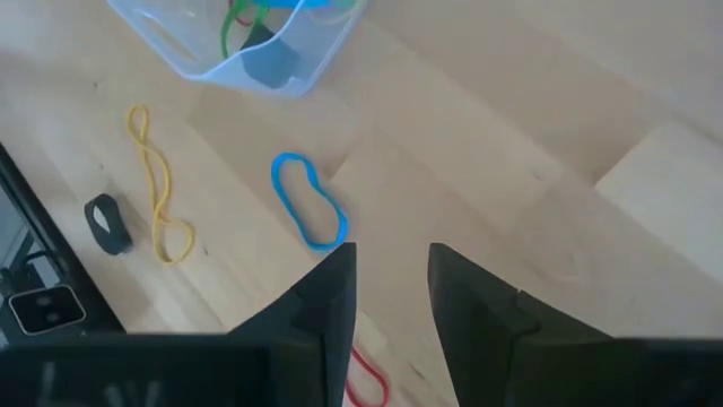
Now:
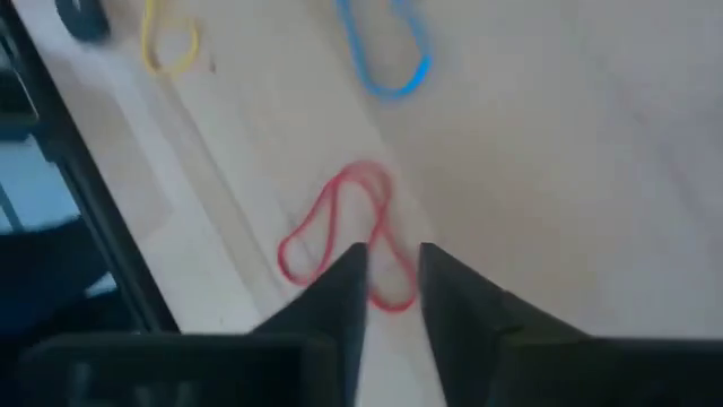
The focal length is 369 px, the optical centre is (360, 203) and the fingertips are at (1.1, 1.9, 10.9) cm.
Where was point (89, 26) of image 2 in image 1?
[117, 243]
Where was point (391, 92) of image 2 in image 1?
[325, 244]
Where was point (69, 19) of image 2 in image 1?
[103, 243]
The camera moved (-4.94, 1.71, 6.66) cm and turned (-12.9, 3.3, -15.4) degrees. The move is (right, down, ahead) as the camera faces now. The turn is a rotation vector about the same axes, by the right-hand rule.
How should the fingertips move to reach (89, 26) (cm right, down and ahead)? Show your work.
In image 1: (117, 243)
Lens distortion: small
Without the rotation = (117, 243) rotated by (12.9, -3.3, 15.4) degrees = (89, 87)
Parallax in y = 87 - 26 = 61 px
Pixels from centre = 87 - 203 = -116 px
Depth = (focal length * move down - pixels from centre * move ahead) / parallax = (369 * 1.71 - (-116) * 6.66) / 61 = (630.99 - (-772.56)) / 61 = 1403.55 / 61 = 23.0 cm
Right of the camera ~ -17.1 cm
Down from the camera ~ -11.2 cm
Offset = (right, down, depth) - fingertips = (-17.1, -11.2, 23.0) - (1.1, 1.9, 10.9) = (-18.2, -13.1, 12.1) cm
Is that point where the fingertips would close? no
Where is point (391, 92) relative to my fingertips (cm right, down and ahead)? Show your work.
In image 1: (325, 244)
Lens distortion: small
Without the rotation = (325, 244) rotated by (12.9, -3.3, 15.4) degrees = (305, 148)
Parallax in x = 305 - 391 = -86 px
Pixels from centre = 305 - 360 = -55 px
Depth = (focal length * move right - pixels from centre * move ahead) / parallax = (369 * (-4.94) - (-55) * 6.66) / (-86) = (-1822.86 - (-366.3)) / (-86) = -1456.56 / (-86) = 16.9 cm
Right of the camera = (x - centre x) * depth / focal length = (391 - 360) * 16.9 / 369 = 1.4 cm
Down from the camera = (y - centre y) * depth / focal length = (92 - 203) * 16.9 / 369 = -5.1 cm
Offset = (right, down, depth) - fingertips = (1.4, -5.1, 16.9) - (1.1, 1.9, 10.9) = (0.3, -7.0, 6.0) cm
Is that point where the fingertips would close? no
